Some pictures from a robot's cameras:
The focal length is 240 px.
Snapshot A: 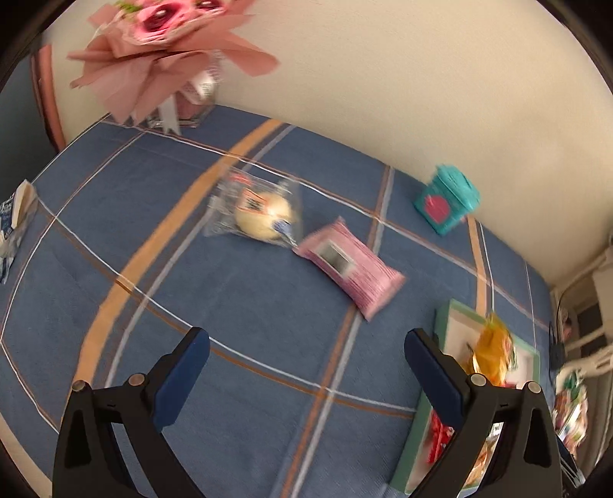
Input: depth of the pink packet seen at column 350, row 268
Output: Its depth is about 22.9 centimeters.
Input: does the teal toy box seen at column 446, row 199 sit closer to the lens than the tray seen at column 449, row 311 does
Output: Nope
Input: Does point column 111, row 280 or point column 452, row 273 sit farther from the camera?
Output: It's point column 452, row 273.
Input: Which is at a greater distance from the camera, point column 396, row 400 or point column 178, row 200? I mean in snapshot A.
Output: Point column 178, row 200, I'd say.
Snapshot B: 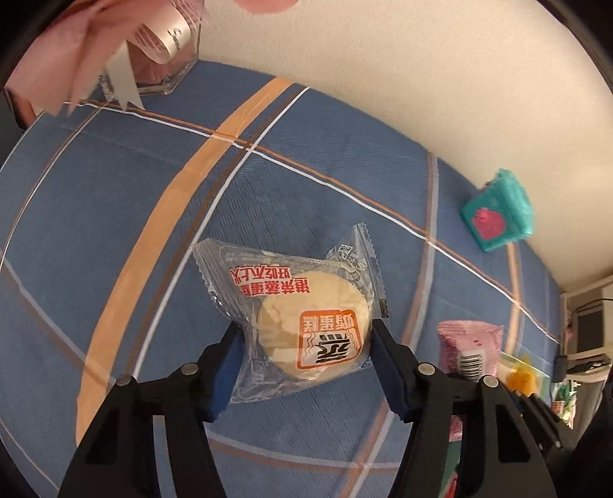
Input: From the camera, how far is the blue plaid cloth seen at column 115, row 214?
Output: 14.4 centimeters.
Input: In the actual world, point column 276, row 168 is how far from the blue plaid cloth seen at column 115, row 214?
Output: Around 14.6 centimeters.
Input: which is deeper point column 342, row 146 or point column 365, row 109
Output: I'd go with point column 365, row 109.
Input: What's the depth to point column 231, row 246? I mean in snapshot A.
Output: It's about 24.1 centimeters away.
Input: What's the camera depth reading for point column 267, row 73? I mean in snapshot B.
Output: Around 24.3 centimeters.
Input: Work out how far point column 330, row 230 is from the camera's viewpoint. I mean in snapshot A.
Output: Close to 24.8 centimeters.
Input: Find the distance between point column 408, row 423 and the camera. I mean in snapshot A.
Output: Its depth is about 19.2 centimeters.
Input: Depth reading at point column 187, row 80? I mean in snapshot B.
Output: Point column 187, row 80 sits about 20.6 centimeters away.
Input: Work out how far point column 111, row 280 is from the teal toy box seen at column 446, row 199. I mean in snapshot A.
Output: Around 44.1 centimeters, point to point.
